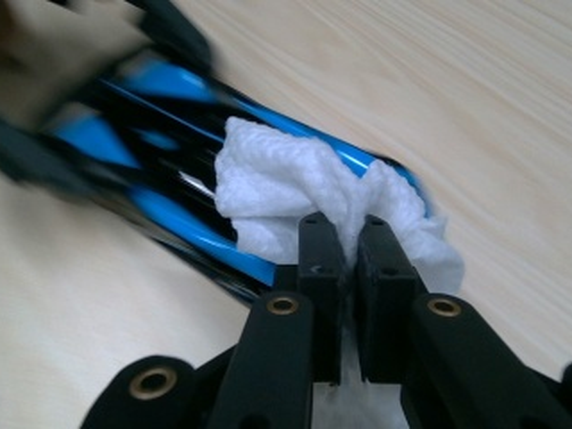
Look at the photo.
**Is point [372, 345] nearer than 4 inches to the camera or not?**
Yes

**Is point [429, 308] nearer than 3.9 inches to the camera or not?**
Yes

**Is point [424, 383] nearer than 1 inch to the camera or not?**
No

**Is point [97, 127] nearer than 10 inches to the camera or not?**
Yes

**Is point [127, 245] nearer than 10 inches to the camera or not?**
Yes

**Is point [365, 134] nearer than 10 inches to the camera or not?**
Yes

